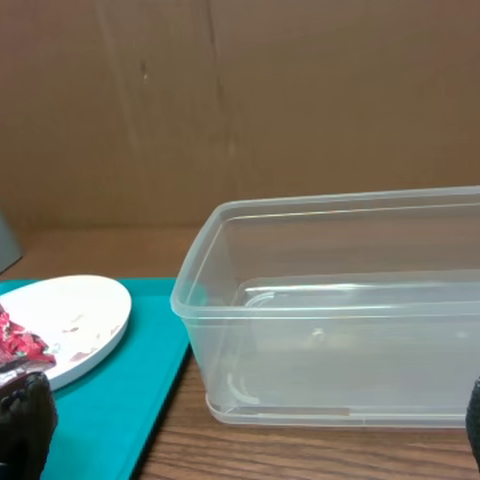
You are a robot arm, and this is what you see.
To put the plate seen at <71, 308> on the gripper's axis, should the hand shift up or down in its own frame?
Down
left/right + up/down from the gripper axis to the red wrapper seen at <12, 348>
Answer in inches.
8.8 inches left and 7.1 inches down
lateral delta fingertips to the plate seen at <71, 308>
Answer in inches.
8.1 inches left
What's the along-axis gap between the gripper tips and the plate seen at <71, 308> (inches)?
Approx. 12.6 inches
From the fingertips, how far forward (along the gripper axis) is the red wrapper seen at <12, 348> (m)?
Approx. 0.237 metres
